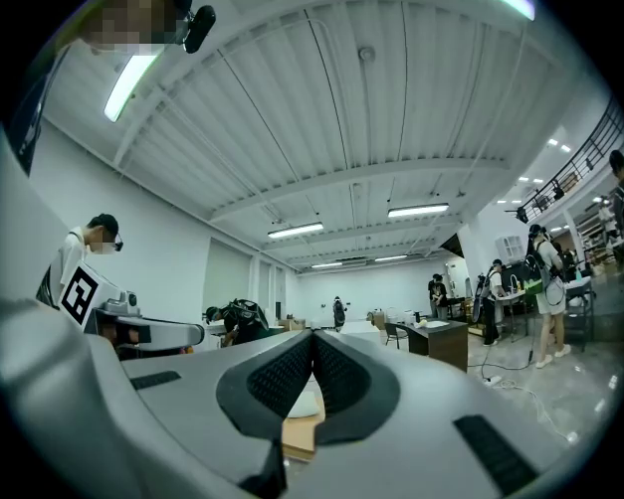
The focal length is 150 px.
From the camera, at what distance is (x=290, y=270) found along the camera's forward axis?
5317 mm

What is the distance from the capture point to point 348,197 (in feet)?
8.46

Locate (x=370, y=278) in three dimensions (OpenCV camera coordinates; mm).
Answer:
(2047, 1019, 4983)

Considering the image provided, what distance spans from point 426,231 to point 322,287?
3848mm

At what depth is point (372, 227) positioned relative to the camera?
3.58m

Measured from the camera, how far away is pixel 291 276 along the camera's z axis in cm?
525.3

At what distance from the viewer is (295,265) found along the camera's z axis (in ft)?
16.82

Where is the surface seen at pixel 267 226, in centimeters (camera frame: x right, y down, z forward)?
(-103.2, -54.2, 338.0)

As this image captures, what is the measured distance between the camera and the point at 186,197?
2.13 metres

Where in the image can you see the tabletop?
(303,433)

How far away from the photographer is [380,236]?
4.05 metres

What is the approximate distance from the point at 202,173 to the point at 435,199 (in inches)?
164.05

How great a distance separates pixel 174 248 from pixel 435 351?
12.718 feet

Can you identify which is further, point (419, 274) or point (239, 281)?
point (419, 274)

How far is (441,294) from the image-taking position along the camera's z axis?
3156mm

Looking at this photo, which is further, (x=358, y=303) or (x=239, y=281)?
(x=358, y=303)

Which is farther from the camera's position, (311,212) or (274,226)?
(274,226)

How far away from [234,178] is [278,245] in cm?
243.0
